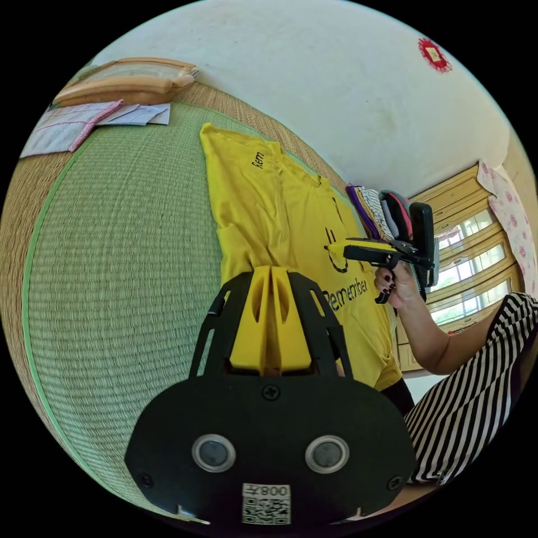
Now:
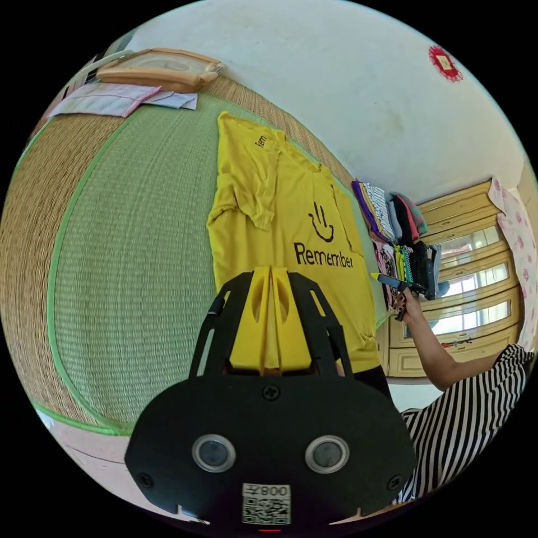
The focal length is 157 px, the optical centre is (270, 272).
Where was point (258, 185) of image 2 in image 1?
[269, 226]
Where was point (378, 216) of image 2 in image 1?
[378, 221]
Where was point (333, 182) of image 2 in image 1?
[333, 195]
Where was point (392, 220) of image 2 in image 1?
[387, 220]
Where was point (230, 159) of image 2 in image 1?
[227, 192]
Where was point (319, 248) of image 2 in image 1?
[338, 283]
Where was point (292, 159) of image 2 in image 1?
[294, 177]
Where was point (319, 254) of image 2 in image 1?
[340, 291]
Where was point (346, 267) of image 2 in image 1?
[362, 293]
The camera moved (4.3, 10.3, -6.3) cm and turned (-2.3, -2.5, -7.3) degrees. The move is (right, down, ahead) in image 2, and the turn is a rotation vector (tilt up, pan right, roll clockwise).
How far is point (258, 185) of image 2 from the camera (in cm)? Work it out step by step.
In image 1: (269, 226)
Lens distortion: too large to triangulate
Depth by eye ≈ 29.6 cm
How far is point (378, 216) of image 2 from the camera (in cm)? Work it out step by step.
In image 1: (378, 221)
Lens distortion: too large to triangulate
Depth by eye ≈ 81.4 cm
